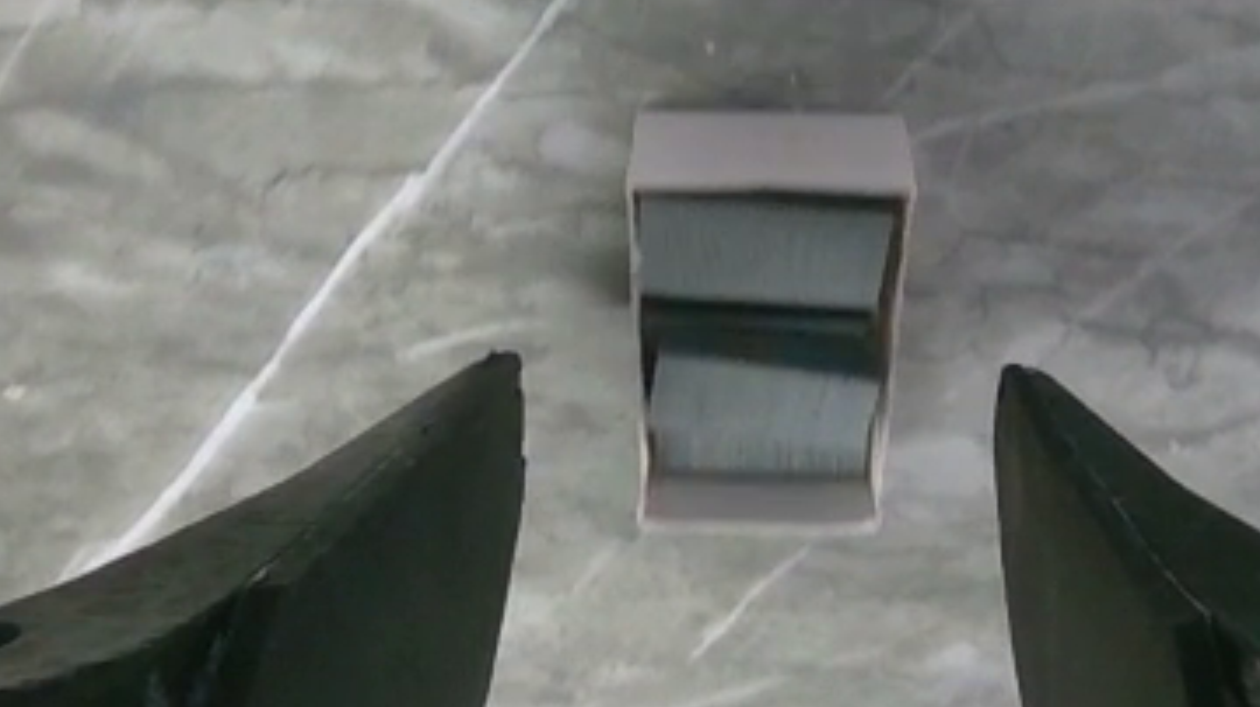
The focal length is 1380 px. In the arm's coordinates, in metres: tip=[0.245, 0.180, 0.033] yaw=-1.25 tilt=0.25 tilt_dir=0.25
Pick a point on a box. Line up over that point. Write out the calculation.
Box: at (764, 215)
Where the gripper would land: (754, 353)
Error right in the image ≈ 0.002 m
Error up in the image ≈ 0.018 m
Image right, in the arm's axes = (cos(yaw), sin(yaw)) = (cos(-1.25), sin(-1.25)) = (0.315, -0.949)
Image up, in the arm's axes = (-sin(yaw), cos(yaw)) = (0.949, 0.315)
Move = error right × image right + error up × image up = 0.002 × (0.315, -0.949) + 0.018 × (0.949, 0.315) = (0.018, 0.004) m
New position = tip + move = (0.245, 0.180) + (0.018, 0.004) = (0.263, 0.184) m
Distance to move = √(0.018² + 0.004²) = 0.018 m
Lined up before the move (within 0.02 m)? 0.018 < 0.02, so yes
